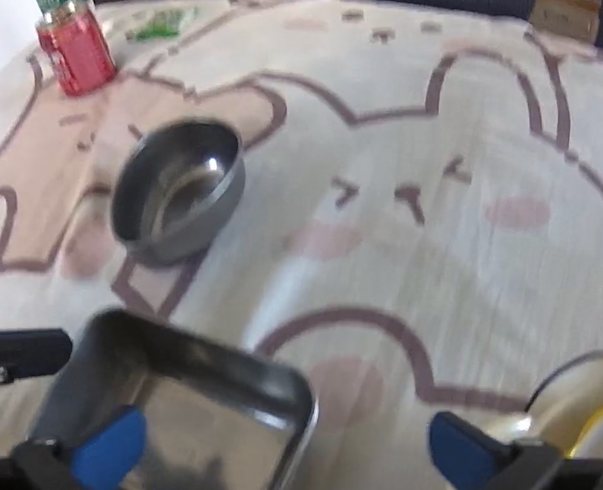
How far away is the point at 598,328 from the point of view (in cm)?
25.9

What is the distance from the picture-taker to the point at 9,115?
0.48 meters

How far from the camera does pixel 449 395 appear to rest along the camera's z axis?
0.815 feet

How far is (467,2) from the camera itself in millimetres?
803

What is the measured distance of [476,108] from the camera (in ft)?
1.26

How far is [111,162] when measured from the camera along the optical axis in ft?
1.29

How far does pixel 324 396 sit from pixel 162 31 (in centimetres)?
46.9

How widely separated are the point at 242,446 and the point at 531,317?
0.612 feet

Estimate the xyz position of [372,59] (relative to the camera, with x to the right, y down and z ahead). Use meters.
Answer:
(0.068, -0.180, 0.441)

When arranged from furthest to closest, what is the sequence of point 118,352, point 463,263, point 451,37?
point 451,37
point 463,263
point 118,352

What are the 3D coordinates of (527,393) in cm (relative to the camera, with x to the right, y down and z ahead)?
(12.9, 8.0, 24.3)

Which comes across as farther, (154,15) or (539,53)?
(154,15)

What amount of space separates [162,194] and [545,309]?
0.908 feet

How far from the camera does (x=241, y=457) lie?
240 mm

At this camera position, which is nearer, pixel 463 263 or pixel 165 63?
pixel 463 263

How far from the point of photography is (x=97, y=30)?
1.443 feet

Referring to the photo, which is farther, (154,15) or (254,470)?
(154,15)

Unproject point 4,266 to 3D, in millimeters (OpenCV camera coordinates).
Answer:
(-242, 11, 342)

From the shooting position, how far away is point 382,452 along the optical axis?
235mm

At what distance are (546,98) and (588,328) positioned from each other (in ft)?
0.76

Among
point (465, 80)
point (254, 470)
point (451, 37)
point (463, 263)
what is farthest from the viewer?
point (451, 37)

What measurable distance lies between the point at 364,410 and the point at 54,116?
16.89 inches

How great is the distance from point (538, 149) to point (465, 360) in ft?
0.64
